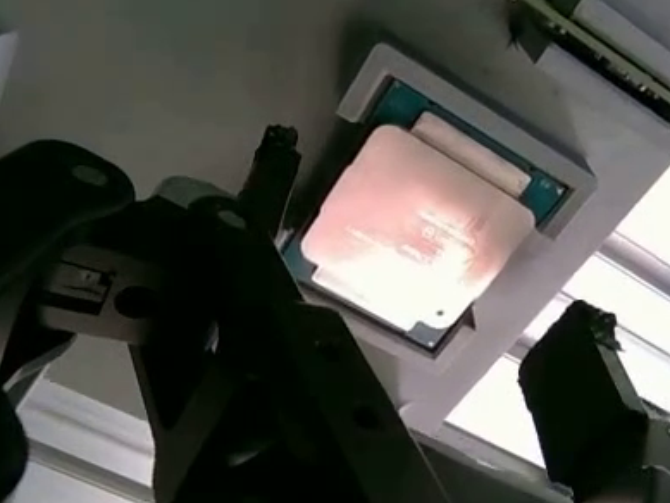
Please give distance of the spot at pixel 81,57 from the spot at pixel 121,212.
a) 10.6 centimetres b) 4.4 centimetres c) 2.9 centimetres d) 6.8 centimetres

d

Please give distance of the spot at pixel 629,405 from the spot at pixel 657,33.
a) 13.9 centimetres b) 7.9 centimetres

b

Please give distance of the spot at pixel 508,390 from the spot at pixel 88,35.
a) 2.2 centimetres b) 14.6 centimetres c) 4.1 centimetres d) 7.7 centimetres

b

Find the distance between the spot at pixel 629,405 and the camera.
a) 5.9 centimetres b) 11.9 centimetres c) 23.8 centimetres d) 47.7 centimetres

b

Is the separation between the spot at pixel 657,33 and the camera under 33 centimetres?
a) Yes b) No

a

